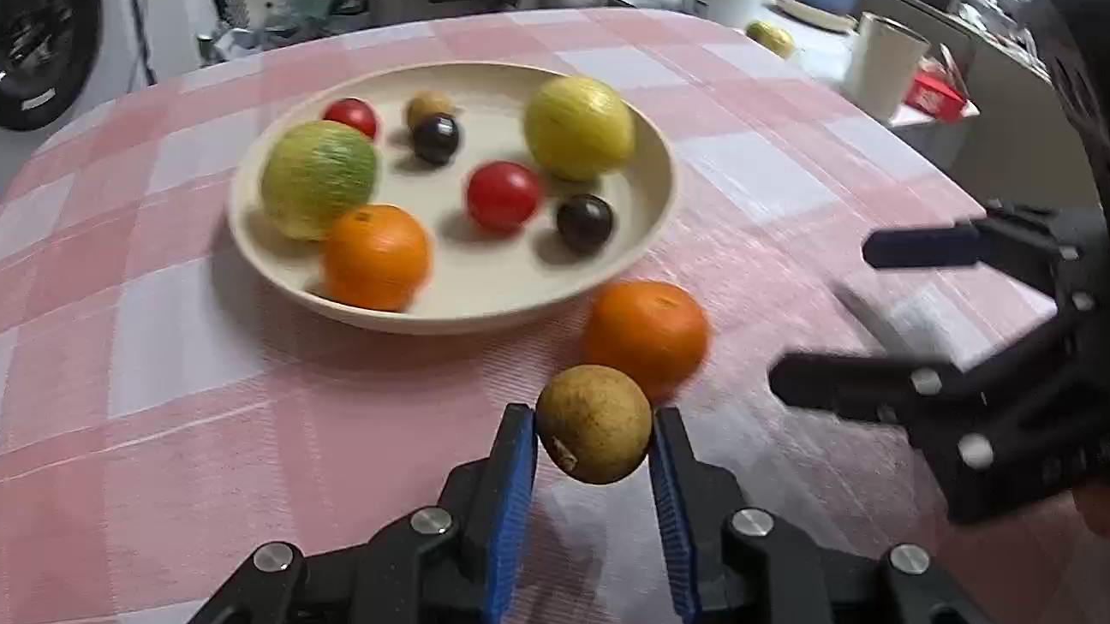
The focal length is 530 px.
Need to know the nearer one: the cup or the small brown-yellow fruit.
Answer:
The small brown-yellow fruit.
Does the small brown-yellow fruit stretch wider than 0.4 inches?
Answer:
Yes.
How far is the yellow citrus from where the picture was taken?
Answer:
8.5 inches.
How much distance separates the camera from the loose orange?
Answer:
6.1 inches.
